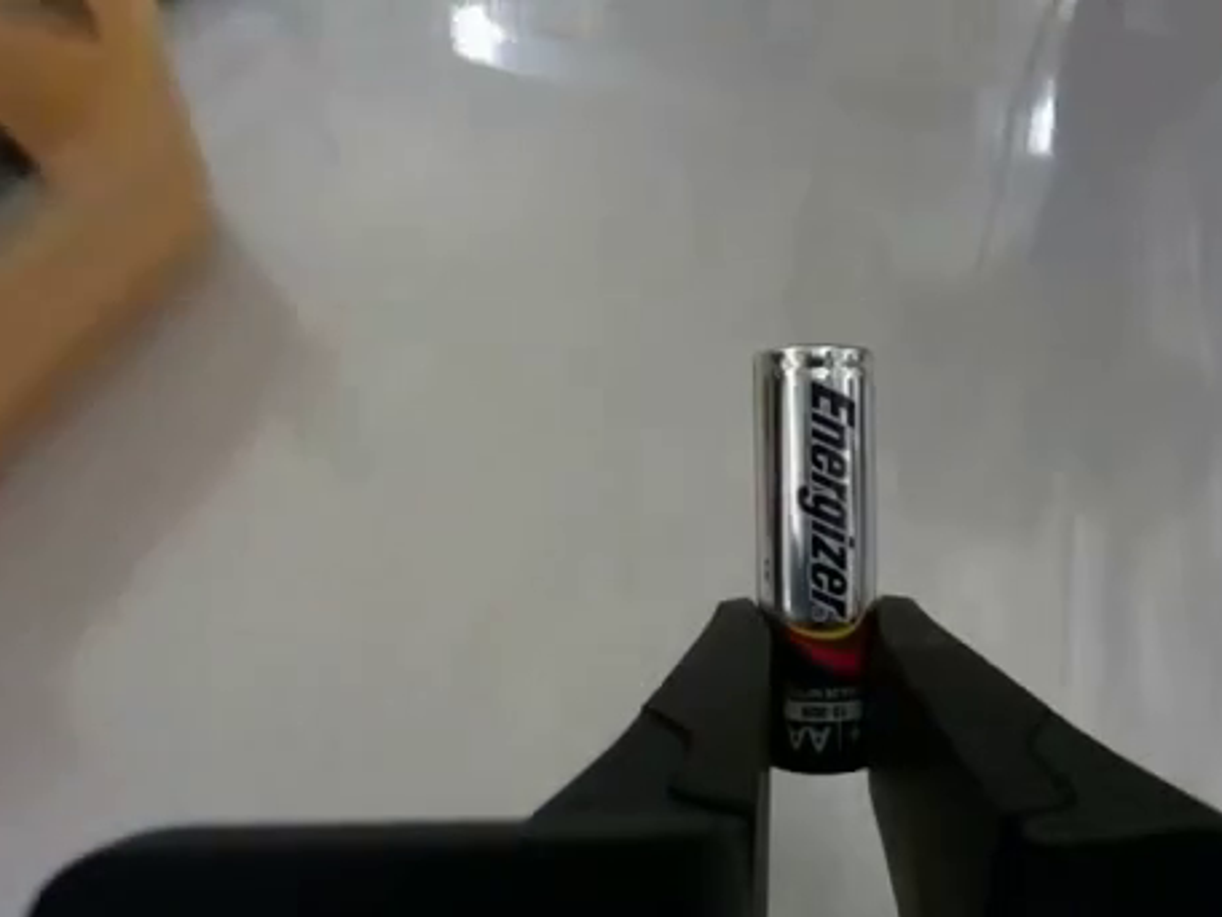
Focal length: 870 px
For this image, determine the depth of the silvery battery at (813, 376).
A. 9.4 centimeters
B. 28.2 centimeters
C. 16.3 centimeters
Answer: A. 9.4 centimeters
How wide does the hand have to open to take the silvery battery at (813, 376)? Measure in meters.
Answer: 0.012 meters
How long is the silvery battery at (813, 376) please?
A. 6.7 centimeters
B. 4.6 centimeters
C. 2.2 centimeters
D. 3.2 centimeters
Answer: B. 4.6 centimeters
